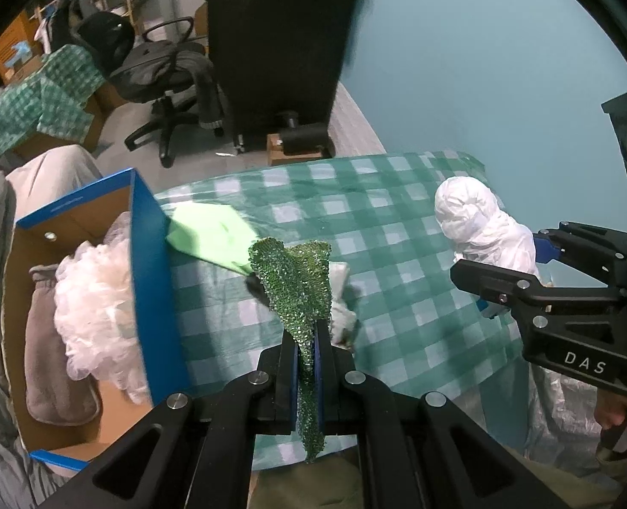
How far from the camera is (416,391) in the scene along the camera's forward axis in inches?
11.07

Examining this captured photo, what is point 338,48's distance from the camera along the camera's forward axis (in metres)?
0.78

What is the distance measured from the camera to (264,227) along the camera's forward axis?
33.7 centimetres

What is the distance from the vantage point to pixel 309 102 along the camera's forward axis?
1029mm

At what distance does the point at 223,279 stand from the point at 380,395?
267 millimetres

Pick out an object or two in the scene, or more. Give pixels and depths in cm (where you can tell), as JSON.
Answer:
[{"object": "green scrubber", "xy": [300, 287]}, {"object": "blue box", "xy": [151, 270], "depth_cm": 23.0}, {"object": "table", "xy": [411, 244], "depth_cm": 35.8}]

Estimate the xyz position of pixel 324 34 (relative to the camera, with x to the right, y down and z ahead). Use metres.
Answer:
(0.052, -0.799, 0.702)

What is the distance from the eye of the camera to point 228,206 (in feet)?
1.10

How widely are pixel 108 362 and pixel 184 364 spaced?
0.315 ft

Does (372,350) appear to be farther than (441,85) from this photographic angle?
No

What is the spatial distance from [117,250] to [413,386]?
367mm

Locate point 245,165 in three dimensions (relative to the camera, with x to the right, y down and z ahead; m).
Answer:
(-0.333, -0.447, 1.225)

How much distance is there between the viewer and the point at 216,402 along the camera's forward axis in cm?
7.2

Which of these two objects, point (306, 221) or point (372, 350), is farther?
point (306, 221)

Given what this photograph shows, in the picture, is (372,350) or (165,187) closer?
(372,350)

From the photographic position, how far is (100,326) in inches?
6.42

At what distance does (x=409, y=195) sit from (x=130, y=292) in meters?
0.39

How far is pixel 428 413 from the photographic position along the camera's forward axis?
0.06 meters
